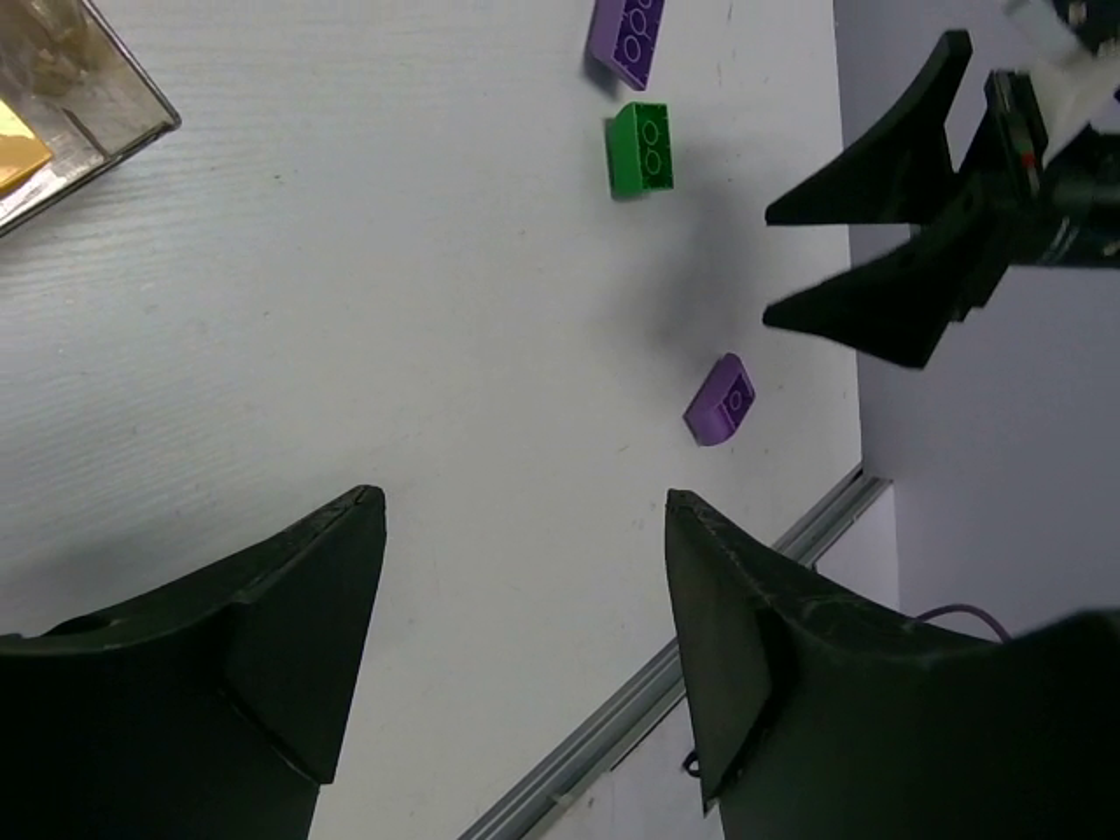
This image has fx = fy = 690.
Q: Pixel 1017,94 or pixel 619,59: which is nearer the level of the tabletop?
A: pixel 619,59
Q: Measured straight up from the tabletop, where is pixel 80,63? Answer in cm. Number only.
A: 4.6
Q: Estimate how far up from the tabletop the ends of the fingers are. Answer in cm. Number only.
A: 16.6
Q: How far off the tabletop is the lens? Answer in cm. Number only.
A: 27.5
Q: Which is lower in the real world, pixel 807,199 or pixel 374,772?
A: pixel 374,772
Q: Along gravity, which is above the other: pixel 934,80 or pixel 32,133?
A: pixel 934,80
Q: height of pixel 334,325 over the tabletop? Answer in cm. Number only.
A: 0.0
